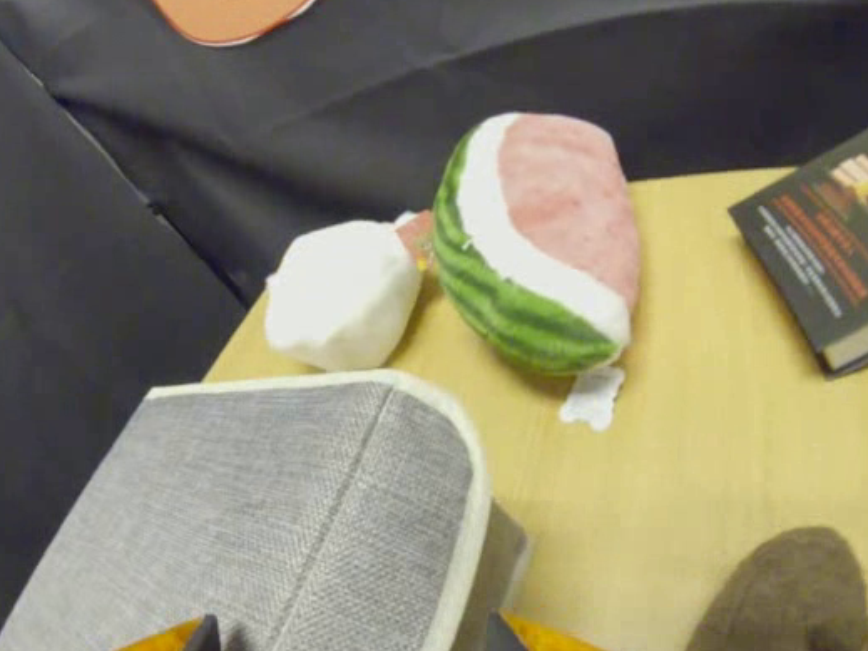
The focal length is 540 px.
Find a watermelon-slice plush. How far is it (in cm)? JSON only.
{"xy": [544, 245], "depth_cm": 30.8}
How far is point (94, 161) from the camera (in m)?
0.83
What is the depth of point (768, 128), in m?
0.41
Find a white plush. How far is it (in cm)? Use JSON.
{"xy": [340, 292], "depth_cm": 43.5}
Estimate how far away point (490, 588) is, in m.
0.24
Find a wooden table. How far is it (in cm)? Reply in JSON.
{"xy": [753, 445], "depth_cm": 25.3}
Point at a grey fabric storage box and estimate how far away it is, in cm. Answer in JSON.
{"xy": [288, 564], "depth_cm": 15.9}
